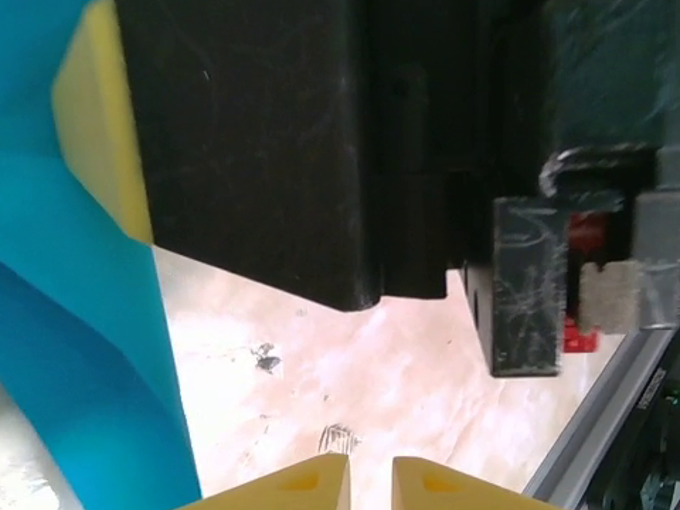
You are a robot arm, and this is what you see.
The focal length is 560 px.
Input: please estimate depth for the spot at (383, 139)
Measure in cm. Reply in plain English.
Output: The distance from the camera to the spot at (383, 139) comes out to 7.4 centimetres.
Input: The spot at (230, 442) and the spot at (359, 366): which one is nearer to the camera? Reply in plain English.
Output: Checking the spot at (230, 442) against the spot at (359, 366), the one with less depth is the spot at (230, 442).
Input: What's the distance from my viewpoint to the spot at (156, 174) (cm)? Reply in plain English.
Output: From the lens, the spot at (156, 174) is about 8.0 centimetres away.
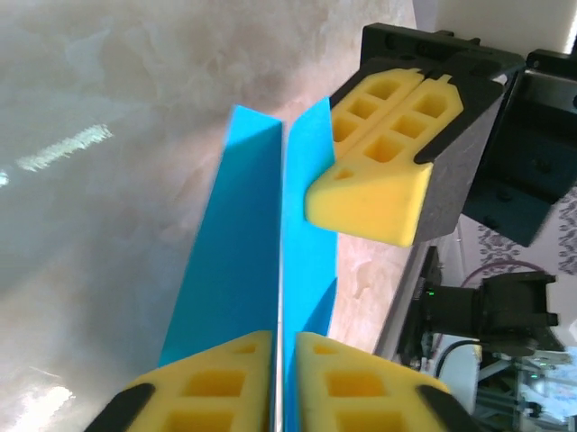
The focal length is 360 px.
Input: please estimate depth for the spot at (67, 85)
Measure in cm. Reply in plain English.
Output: The distance from the camera to the spot at (67, 85) comes out to 11.9 centimetres.
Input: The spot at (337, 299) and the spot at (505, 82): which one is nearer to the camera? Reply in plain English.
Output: Checking the spot at (337, 299) against the spot at (505, 82), the one with less depth is the spot at (505, 82).
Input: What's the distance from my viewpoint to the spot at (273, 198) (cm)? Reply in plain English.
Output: From the lens, the spot at (273, 198) is about 10.7 centimetres away.
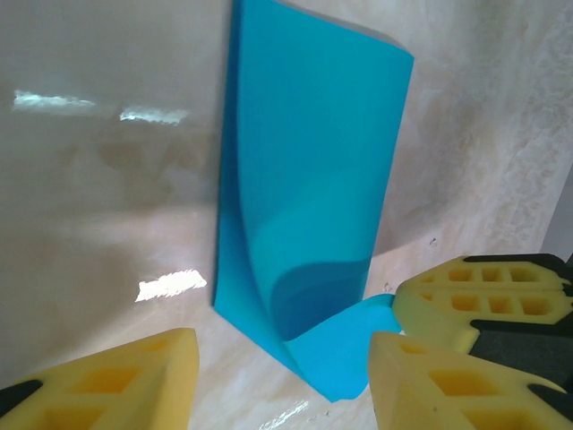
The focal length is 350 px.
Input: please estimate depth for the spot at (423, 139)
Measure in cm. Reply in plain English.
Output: The distance from the camera to the spot at (423, 139) comes out to 18.3 centimetres.
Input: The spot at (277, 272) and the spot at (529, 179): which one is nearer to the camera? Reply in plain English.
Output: Checking the spot at (277, 272) against the spot at (529, 179), the one with less depth is the spot at (277, 272).
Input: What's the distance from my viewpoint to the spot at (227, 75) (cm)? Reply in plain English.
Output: From the lens, the spot at (227, 75) is about 9.7 centimetres away.
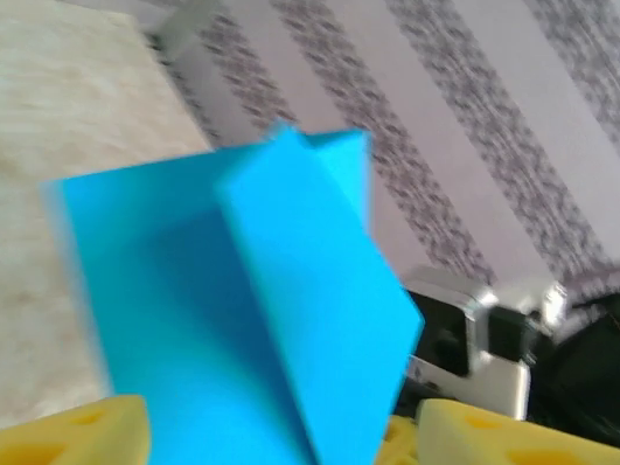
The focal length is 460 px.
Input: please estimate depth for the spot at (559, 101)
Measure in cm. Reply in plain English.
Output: The distance from the camera to the spot at (559, 101) comes out to 60.4 centimetres.
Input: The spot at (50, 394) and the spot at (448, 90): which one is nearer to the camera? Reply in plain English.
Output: Checking the spot at (50, 394) against the spot at (448, 90), the one with less depth is the spot at (50, 394).
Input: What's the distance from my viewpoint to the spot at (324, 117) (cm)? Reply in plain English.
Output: From the lens, the spot at (324, 117) is about 70.7 centimetres away.
